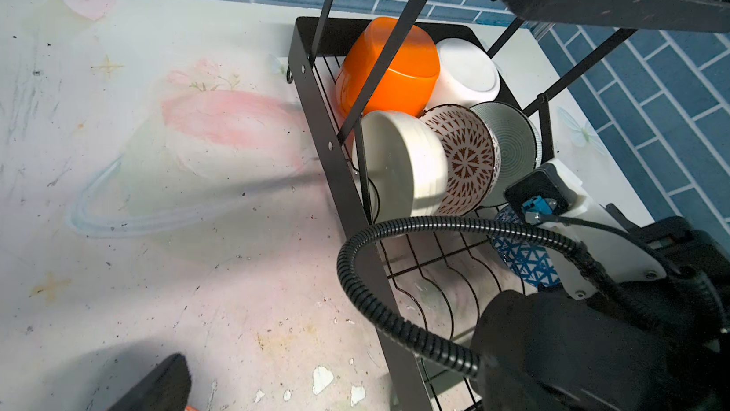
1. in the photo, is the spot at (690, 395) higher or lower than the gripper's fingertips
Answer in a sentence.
The spot at (690, 395) is lower in the photo.
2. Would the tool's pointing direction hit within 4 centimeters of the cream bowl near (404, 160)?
No
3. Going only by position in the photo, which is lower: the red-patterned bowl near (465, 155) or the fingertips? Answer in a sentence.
The fingertips are lower in the photo.
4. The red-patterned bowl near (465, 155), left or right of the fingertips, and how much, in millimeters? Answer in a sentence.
Lining my fingers up with the red-patterned bowl near (465, 155) takes a sideways move of 133 millimeters to the right.
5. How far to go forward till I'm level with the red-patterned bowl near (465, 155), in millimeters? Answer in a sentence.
The along-axis distance from the fingertips to the red-patterned bowl near (465, 155) works out to 216 millimeters.
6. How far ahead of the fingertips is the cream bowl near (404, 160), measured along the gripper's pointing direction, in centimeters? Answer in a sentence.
Measured along the approach axis, the fingertips are short of the cream bowl near (404, 160) by 16.2 centimeters.
